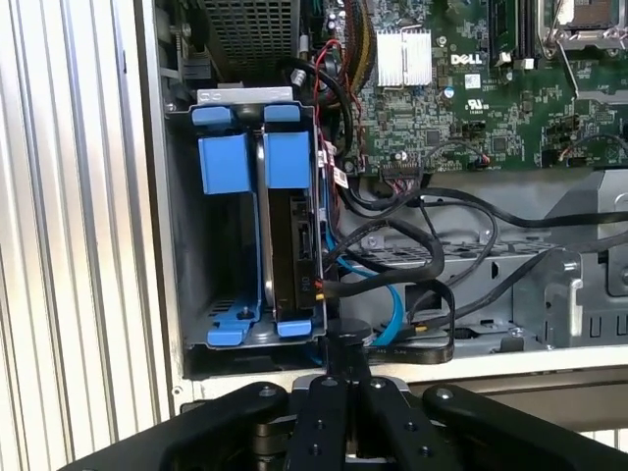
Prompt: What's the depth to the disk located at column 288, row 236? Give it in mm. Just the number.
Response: 193

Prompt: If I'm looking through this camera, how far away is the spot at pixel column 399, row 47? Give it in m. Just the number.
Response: 0.310

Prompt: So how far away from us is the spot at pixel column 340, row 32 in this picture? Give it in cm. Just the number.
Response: 31.2

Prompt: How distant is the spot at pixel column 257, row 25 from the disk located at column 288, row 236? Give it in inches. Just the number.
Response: 5.0

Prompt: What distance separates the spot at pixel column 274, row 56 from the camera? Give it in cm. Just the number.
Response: 27.1

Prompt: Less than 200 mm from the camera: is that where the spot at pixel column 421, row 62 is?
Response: No

